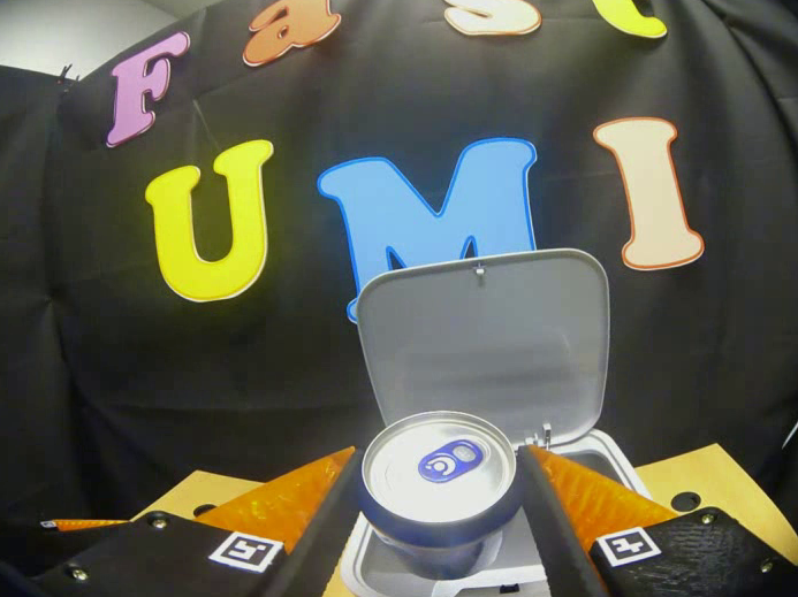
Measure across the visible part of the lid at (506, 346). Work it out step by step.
Real size ≈ 19.0 cm
Edge pixels: (363, 346), (607, 346)
Size in pixels = 607 - 363 = 244 px
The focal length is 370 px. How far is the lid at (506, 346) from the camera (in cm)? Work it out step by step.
Depth = focal length × real size / size in pixels = 370 × 19.0 / 244 = 28.8 cm
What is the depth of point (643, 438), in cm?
59.8
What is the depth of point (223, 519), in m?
0.073
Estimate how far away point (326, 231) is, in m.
0.558
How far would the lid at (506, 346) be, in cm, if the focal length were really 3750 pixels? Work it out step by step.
Depth = focal length × real size / size in pixels = 3750 × 19.0 / 244 = 292.0 cm
